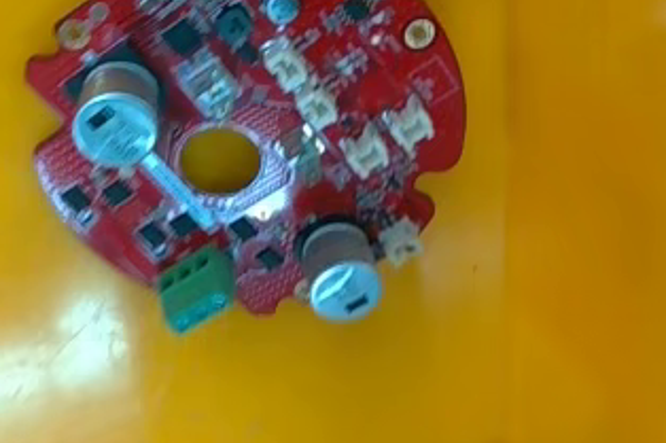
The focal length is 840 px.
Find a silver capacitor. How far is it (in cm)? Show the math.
Pixel: (338, 268)
Endpoints: (331, 224), (350, 320)
Apparent size = sqrt((350 - 331)^2 + (320 - 224)^2) = 98 px
Actual size ≈ 2.2 cm
Distance from the camera = focal length * actual size / apparent size = 840 * 2.2 / 98 = 18.9 cm
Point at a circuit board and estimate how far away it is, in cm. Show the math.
Pixel: (338, 83)
Endpoints: (45, 192), (446, 41)
Apparent size = sqrt((446 - 45)^2 + (192 - 41)^2) = 428 px
Actual size ≈ 9.0 cm
Distance from the camera = focal length * actual size / apparent size = 840 * 9.0 / 428 = 17.7 cm
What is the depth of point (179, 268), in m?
0.190
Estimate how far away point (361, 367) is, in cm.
22.3
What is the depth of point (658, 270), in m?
0.155
